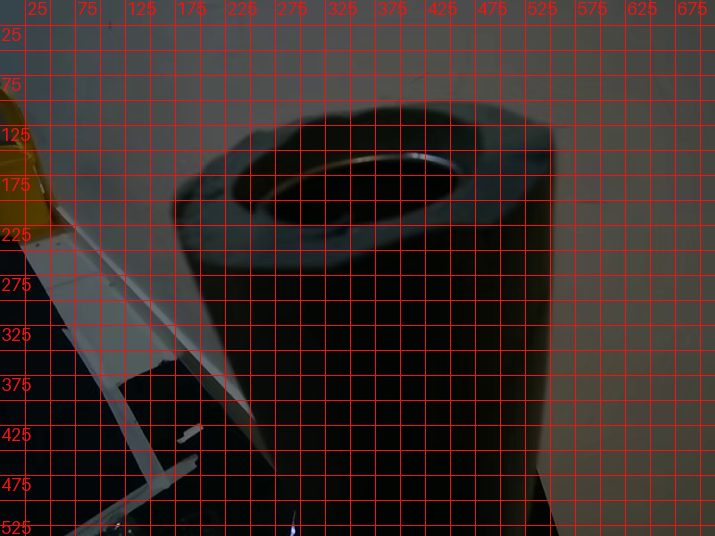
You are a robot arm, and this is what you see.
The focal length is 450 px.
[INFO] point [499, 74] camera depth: 0.271 m
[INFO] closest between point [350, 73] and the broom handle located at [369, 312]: the broom handle located at [369, 312]
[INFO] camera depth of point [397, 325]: 0.065 m
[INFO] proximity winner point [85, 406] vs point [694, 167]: point [694, 167]
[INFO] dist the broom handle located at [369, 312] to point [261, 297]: 0.016 m
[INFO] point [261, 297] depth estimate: 0.067 m
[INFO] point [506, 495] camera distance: 0.099 m
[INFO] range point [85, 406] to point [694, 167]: 1.040 m
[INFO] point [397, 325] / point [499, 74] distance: 0.252 m
